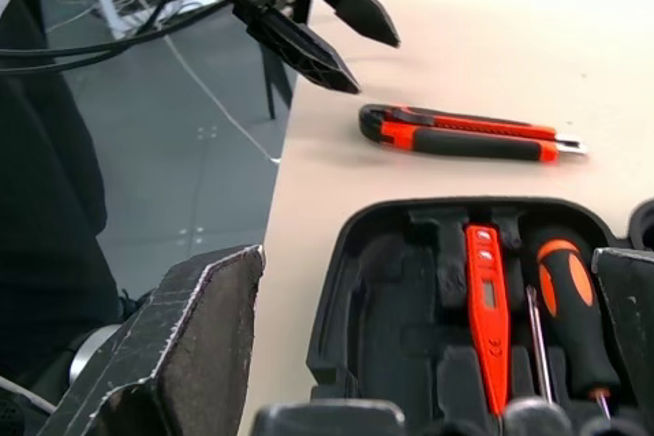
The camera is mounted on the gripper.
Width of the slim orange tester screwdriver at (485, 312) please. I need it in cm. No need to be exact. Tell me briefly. roughly 2 centimeters
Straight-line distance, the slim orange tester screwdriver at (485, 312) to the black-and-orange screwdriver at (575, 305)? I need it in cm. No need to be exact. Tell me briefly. 4 centimeters or so.
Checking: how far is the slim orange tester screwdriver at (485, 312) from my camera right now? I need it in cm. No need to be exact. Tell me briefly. It's about 25 centimeters away.
